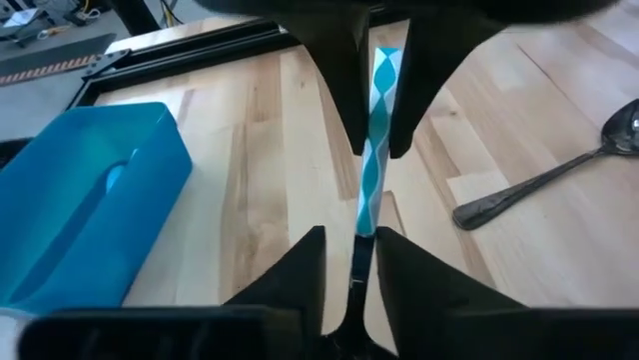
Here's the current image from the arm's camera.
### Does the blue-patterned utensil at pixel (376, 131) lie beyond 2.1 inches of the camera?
yes

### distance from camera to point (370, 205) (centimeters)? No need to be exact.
The depth is 11 centimeters.

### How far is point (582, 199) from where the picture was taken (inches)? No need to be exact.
It's 9 inches away.

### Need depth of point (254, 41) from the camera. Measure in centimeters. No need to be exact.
About 44 centimeters.

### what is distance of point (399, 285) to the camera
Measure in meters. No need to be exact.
The camera is 0.08 meters from point (399, 285).

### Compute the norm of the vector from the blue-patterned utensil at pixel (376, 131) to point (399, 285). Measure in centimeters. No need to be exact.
Just about 6 centimeters.

